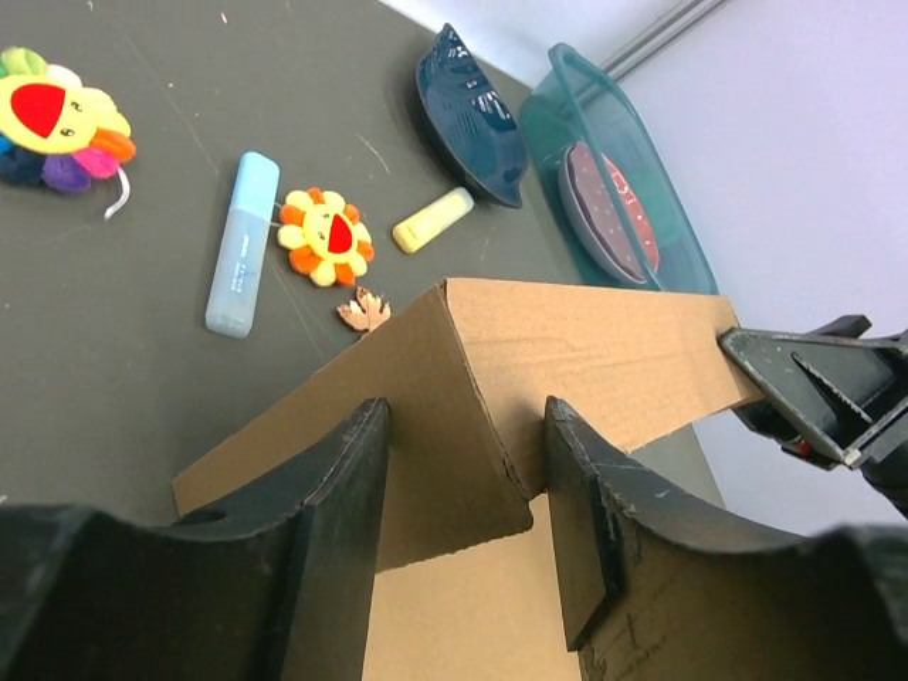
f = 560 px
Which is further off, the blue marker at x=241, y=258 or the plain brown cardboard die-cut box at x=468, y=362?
The blue marker
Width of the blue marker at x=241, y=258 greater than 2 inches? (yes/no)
No
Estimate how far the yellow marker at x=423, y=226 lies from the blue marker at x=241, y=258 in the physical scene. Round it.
7 inches
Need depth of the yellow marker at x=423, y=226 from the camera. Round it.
17 inches
